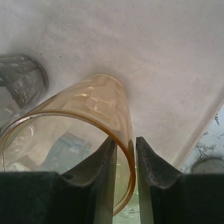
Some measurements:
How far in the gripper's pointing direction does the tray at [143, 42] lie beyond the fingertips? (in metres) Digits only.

0.119

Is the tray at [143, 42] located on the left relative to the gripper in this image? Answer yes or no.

no

